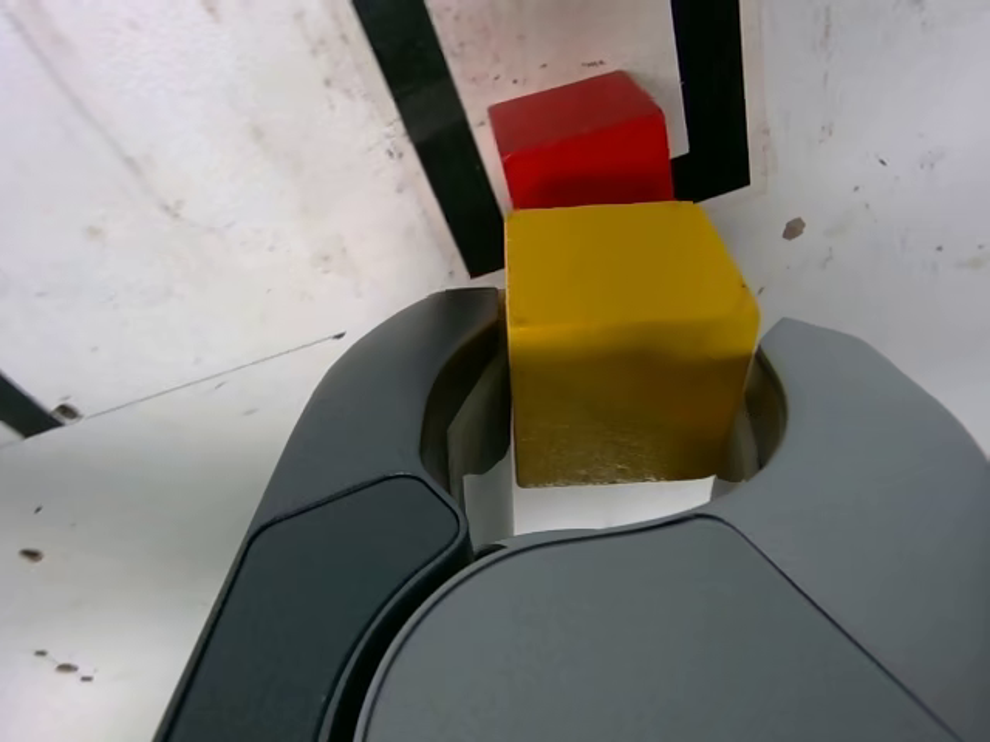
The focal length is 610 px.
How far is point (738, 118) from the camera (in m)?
0.183
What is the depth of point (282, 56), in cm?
16.1
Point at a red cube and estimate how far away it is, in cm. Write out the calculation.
Position in the image: (582, 142)
Edge pixels: (505, 171), (665, 129)
Span in the image = sqrt((665 - 505)^2 + (171 - 129)^2) = 165 px
Actual span: about 3.9 cm
Depth = focal length * actual span / span in the image = 610 * 3.9 / 165 = 14.4 cm
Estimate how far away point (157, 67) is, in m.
0.159
